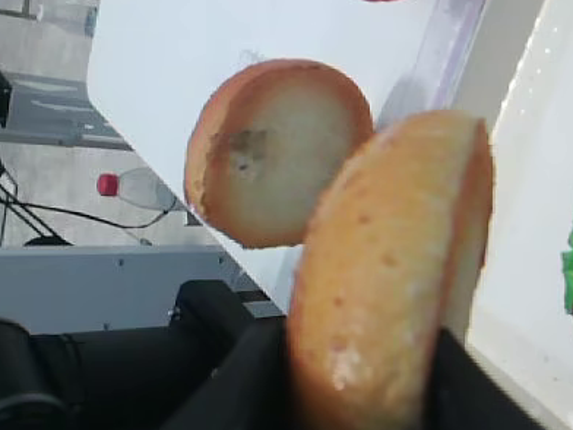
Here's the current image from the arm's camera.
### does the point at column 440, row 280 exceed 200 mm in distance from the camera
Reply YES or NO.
NO

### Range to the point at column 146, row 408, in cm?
around 44.8 cm

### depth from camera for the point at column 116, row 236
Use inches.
around 85.6 in

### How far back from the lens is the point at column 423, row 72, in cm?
around 33.0 cm

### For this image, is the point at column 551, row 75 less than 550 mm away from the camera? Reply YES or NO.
YES

